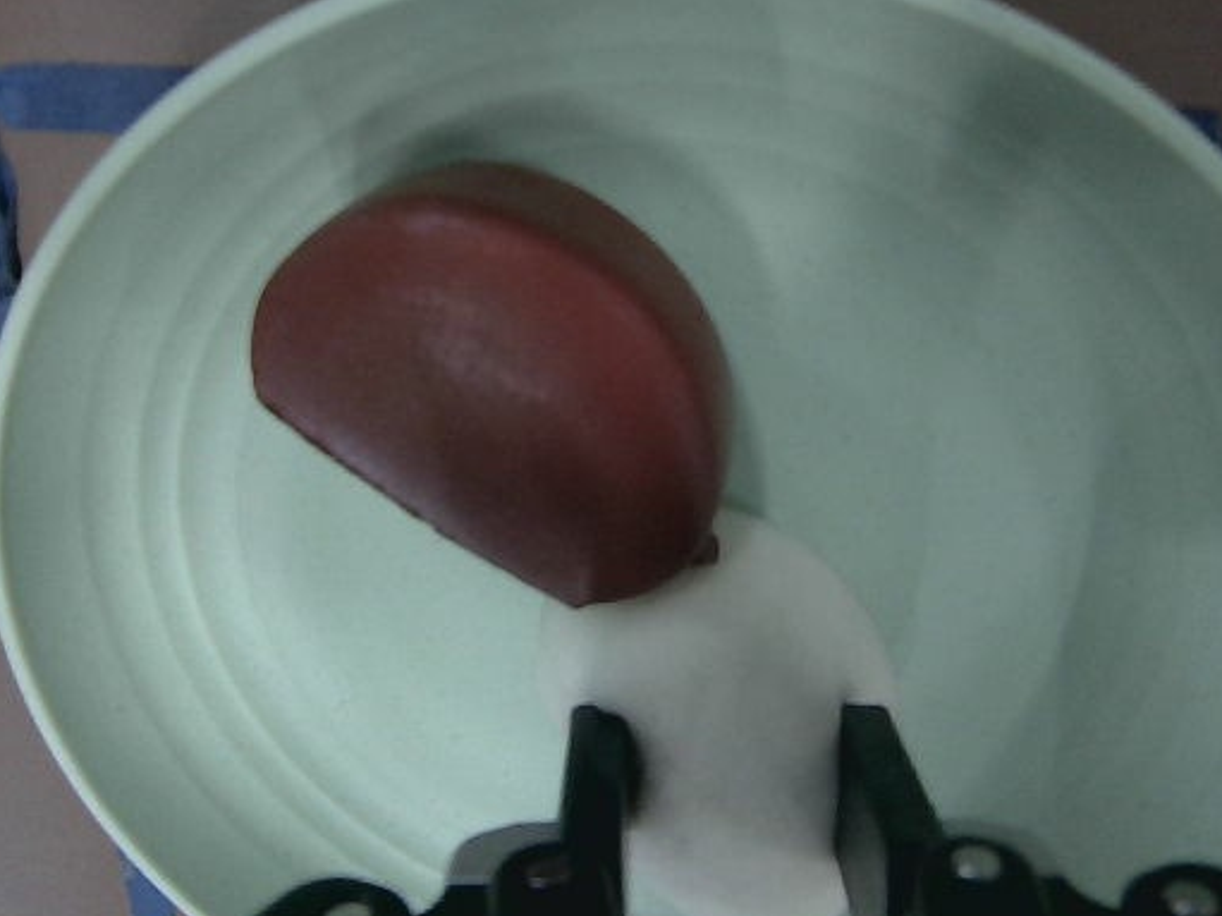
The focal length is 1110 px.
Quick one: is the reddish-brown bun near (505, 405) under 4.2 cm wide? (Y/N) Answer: N.
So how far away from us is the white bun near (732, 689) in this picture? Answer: ~15.1 cm.
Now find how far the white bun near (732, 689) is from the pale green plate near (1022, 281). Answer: ~6.8 cm.
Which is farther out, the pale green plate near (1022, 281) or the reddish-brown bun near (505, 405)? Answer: The pale green plate.
